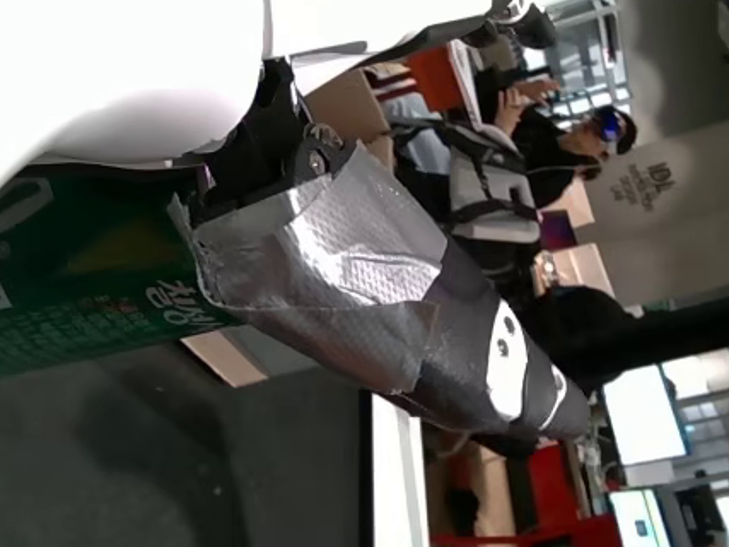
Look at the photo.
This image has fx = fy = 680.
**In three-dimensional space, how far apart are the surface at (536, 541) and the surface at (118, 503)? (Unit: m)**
~2.57 m

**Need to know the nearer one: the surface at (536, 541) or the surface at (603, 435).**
the surface at (536, 541)

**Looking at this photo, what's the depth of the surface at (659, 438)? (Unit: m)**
~3.08 m

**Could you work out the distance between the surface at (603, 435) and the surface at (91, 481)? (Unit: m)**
~3.24 m

